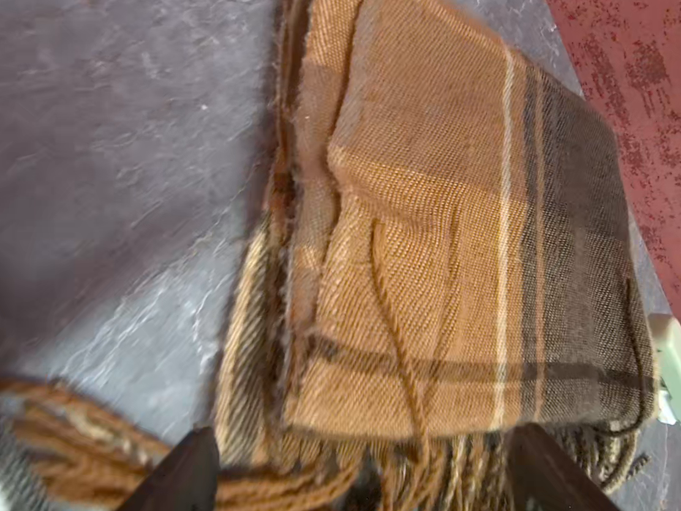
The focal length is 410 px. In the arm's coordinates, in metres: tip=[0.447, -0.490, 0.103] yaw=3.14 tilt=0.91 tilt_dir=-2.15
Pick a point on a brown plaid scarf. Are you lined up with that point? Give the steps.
Brown plaid scarf: at (436, 315)
Where the gripper would land if lowered vertically: (242, 395)
Offset right in the picture ~ 0.083 m
Offset up in the picture ~ 0.029 m
Picture right, in the arm's axes = (cos(yaw), sin(yaw)) = (cos(3.14), sin(3.14)) = (-1.000, 0.002)
Picture up, in the arm's axes = (-sin(yaw), cos(yaw)) = (-0.002, -1.000)
Move = offset right * picture right + offset up * picture up = 0.083 * (-1.000, 0.002) + 0.029 * (-0.002, -1.000) = (-0.083, -0.029) m
Goal = tip + move = (0.447, -0.490) + (-0.083, -0.029) = (0.364, -0.519) m
Distance to move = sqrt((-0.083)**2 + (-0.029)**2) = 0.088 m
Lined up (within 0.02 m)? 0.088 >= 0.02, so no
